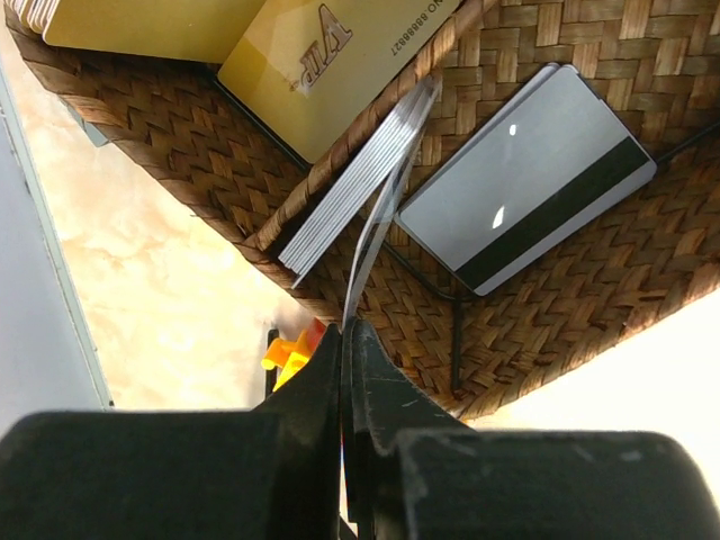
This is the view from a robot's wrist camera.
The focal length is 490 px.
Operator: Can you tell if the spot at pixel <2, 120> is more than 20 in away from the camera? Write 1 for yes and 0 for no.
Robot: 0
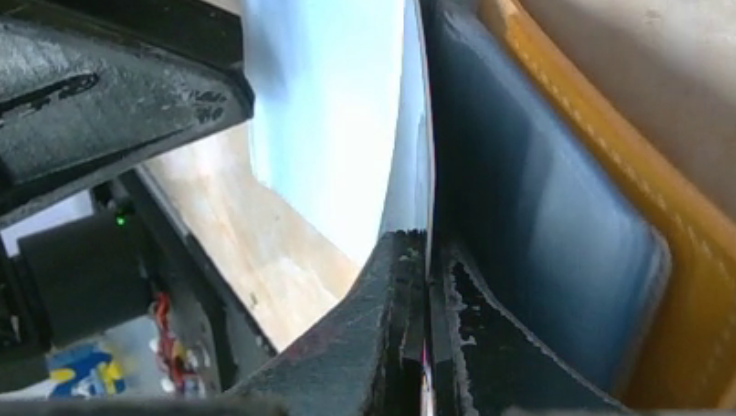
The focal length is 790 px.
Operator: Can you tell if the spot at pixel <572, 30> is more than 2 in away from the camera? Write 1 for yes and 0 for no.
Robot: 1
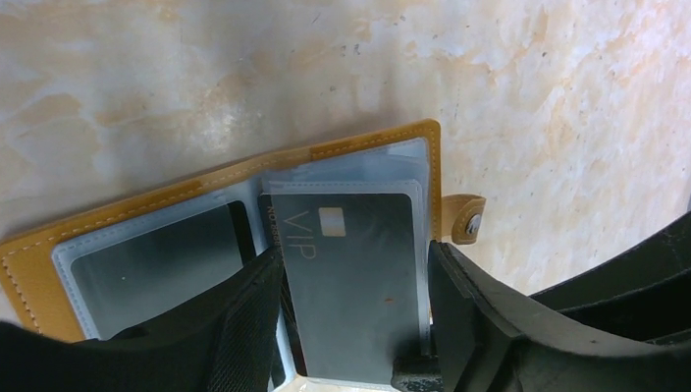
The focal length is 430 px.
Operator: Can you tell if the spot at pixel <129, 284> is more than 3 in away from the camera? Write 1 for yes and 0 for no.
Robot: 1
